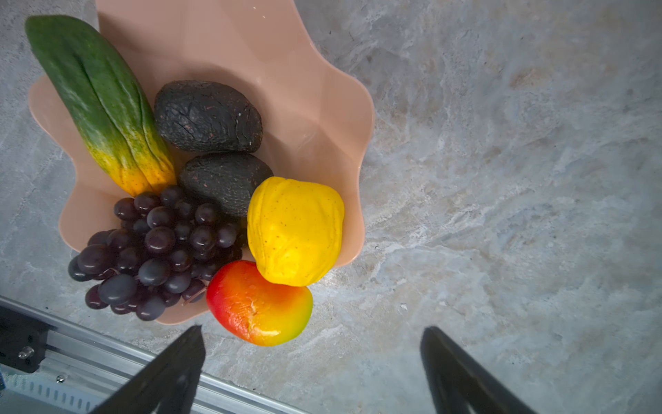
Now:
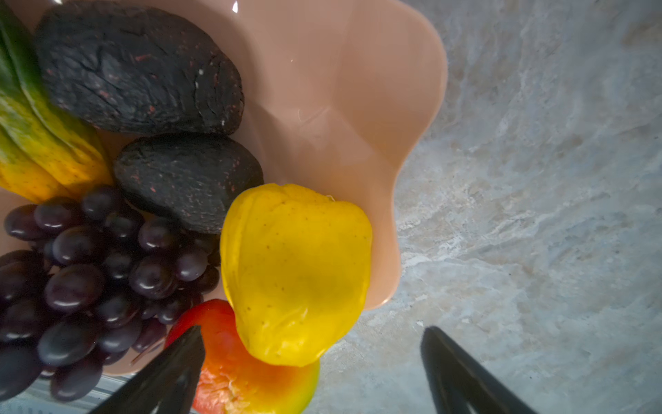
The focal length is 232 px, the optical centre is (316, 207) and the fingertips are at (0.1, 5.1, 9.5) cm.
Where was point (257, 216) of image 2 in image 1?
[271, 188]
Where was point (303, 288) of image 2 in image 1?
[297, 224]
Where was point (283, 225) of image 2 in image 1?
[285, 190]
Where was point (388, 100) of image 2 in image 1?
[347, 125]
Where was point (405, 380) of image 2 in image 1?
[399, 366]
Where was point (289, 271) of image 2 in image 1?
[289, 214]
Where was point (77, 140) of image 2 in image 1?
[163, 156]
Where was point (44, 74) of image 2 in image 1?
[157, 118]
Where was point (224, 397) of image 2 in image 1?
[248, 312]
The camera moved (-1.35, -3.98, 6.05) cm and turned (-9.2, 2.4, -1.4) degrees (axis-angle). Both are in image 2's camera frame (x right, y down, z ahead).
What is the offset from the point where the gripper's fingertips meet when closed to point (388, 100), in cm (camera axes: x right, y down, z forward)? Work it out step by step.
In image 1: (347, 125)
Lens distortion: small
With the camera's turn undone = (347, 125) rotated by (9.2, -2.4, 1.4) degrees = (342, 81)
Disparity in x = 342 − 388 = -46 px
Pixels from centre = 342 − 316 = 26 px
Depth = (focal length × move right − pixels from centre × move ahead) ÷ disparity = (232 × (-1.35) − 26 × 6.05) ÷ (-46) = (-313.2 − 157.3) ÷ (-46) = -470.5 ÷ (-46) = 10.2 cm
Right of the camera ≈ 3.2 cm
Down from the camera ≈ -4.4 cm
Offset = (right, down, depth) − fingertips = (3.2, -4.4, 10.2) − (0.1, 5.1, 9.5) = (3.1, -9.5, 0.7) cm
Between the fingers? no
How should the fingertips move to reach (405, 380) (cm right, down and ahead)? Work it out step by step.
In image 1: (399, 366)
Lens distortion: small
With the camera's turn undone = (399, 366) rotated by (9.2, -2.4, 1.4) degrees = (378, 316)
Disparity in y = 316 − 380 = -64 px
Pixels from centre = 316 − 207 = 109 px
Depth = (focal length × move down − pixels from centre × move ahead) ÷ disparity = (232 × (-3.98) − 109 × 6.05) ÷ (-64) = (-923.36 − 659.45) ÷ (-64) = -1582.81 ÷ (-64) = 24.7 cm
Right of the camera ≈ 9.5 cm
Down from the camera ≈ 17.2 cm
Offset = (right, down, depth) − fingertips = (9.5, 17.2, 24.7) − (0.1, 5.1, 9.5) = (9.4, 12.1, 15.2) cm
Between the fingers? no
